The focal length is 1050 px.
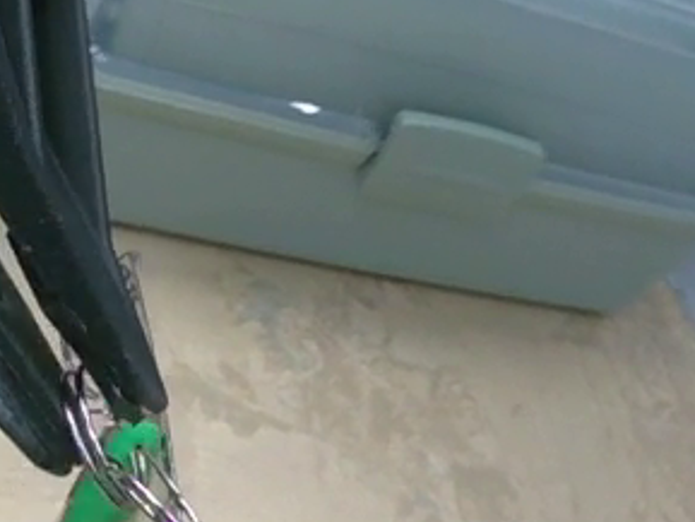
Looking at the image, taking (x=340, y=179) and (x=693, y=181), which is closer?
(x=340, y=179)

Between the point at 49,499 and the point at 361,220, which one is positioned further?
the point at 361,220

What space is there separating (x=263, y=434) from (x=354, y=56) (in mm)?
200

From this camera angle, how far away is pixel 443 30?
0.544 m

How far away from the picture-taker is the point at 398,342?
63.9cm

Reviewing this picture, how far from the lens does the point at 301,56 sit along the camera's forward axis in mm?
537

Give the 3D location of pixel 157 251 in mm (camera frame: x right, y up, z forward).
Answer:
(-112, 5, 603)

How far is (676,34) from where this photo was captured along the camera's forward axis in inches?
23.13

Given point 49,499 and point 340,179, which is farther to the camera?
point 340,179

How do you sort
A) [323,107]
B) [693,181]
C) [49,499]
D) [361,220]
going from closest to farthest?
1. [49,499]
2. [323,107]
3. [361,220]
4. [693,181]

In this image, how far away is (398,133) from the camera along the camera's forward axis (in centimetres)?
55.4

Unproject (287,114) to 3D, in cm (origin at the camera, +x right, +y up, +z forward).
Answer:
(-3.3, 7.5, 54.6)

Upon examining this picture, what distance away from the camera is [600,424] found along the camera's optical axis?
0.667 metres

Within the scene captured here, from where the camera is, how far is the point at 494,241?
2.125ft

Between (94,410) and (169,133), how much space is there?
0.411m

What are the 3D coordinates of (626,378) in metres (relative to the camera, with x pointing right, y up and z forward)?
(0.181, -0.079, 0.712)

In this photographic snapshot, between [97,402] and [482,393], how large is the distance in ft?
1.684

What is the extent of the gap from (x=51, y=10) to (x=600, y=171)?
0.496 meters

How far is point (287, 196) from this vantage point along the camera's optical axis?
591 millimetres

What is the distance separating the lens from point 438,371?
25.05 inches

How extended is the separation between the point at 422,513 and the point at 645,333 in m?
0.273

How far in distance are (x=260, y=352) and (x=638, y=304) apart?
0.319 metres

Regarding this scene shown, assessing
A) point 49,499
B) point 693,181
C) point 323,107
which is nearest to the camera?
point 49,499
